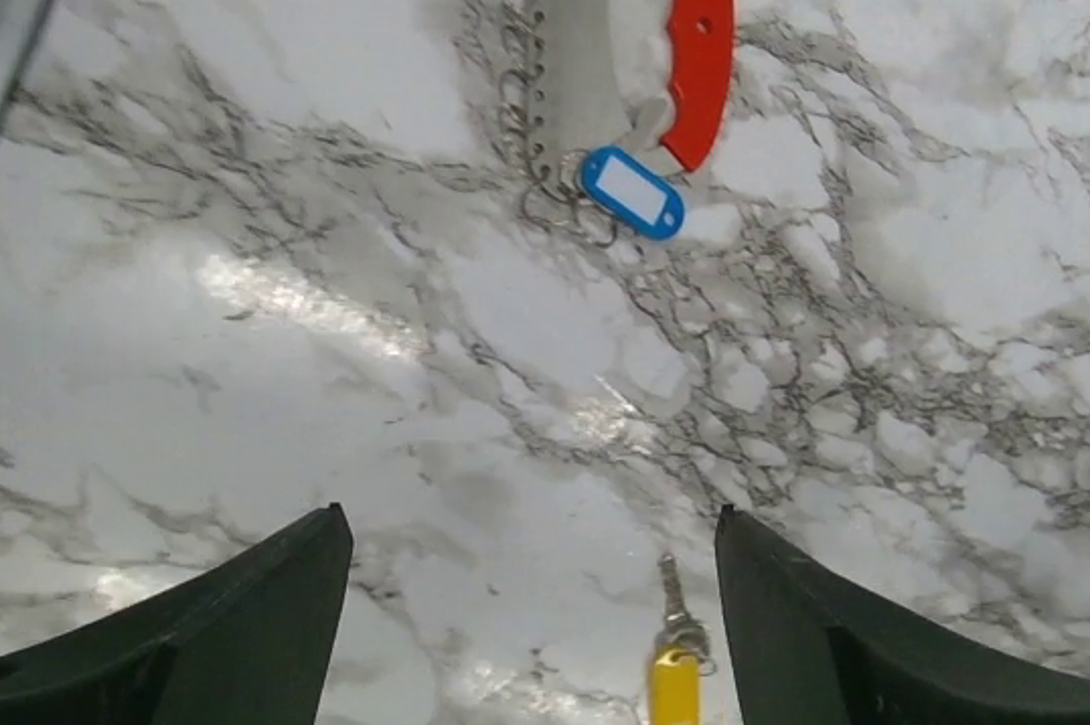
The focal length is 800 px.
How wide do my fingers need to spread to hold the blue-tagged key? Use cm. Answer: 2.4
So how long's the blue-tagged key? Use cm. Answer: 4.9
Give the depth of the red curved clip at pixel [702, 21] relative to the camera. Use cm. Answer: 32.8
